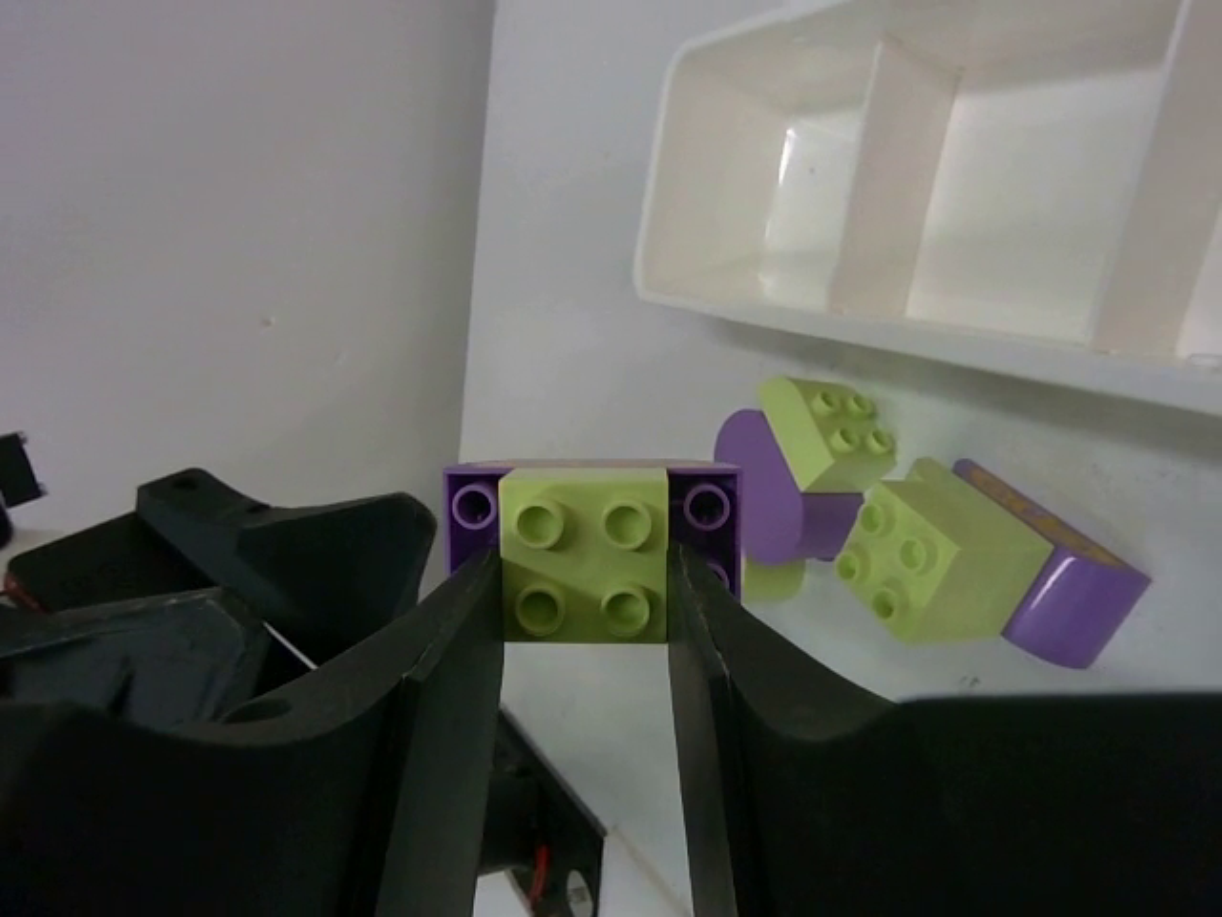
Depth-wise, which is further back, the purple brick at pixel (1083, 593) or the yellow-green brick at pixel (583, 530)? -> I'd go with the purple brick.
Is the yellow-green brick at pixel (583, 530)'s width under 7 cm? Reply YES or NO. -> YES
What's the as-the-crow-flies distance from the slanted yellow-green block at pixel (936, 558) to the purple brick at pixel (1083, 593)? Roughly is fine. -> Just about 5 cm.
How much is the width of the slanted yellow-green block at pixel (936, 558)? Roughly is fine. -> Probably around 5 cm.
